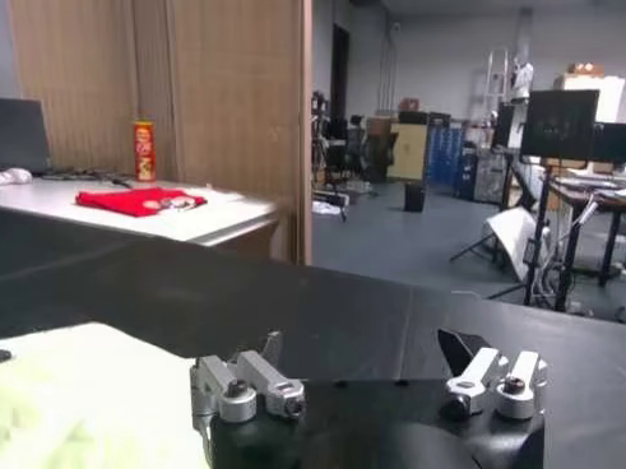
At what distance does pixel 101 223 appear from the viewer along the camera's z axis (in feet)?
3.119

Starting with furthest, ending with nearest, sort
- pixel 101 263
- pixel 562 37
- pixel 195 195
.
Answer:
pixel 562 37
pixel 195 195
pixel 101 263

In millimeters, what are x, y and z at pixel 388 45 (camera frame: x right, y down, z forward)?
(1273, -3170, 7009)

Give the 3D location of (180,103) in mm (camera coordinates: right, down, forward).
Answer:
(-495, -491, 1626)

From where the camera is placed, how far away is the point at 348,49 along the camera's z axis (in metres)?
7.227

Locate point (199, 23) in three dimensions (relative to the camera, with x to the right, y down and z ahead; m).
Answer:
(-0.400, -0.749, 1.531)

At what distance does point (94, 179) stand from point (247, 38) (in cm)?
72.6

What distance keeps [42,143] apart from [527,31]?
705.5cm

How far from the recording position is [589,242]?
3.511 metres

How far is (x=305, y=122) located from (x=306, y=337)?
2.459 ft

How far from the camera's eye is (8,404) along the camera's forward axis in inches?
13.24

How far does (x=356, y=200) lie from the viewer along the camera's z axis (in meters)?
5.619

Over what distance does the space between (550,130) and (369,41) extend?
5.822 metres

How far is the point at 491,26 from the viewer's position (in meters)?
6.476

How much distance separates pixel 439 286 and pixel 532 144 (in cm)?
114.9

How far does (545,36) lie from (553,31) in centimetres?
13.7

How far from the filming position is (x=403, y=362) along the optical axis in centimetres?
43.6

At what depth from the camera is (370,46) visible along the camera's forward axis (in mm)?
7089

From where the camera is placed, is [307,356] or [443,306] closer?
[307,356]

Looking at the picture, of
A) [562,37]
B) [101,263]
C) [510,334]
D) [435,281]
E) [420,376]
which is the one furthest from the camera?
[562,37]

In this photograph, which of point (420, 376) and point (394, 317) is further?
point (394, 317)

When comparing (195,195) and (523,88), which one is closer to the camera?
(195,195)

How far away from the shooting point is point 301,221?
1234mm
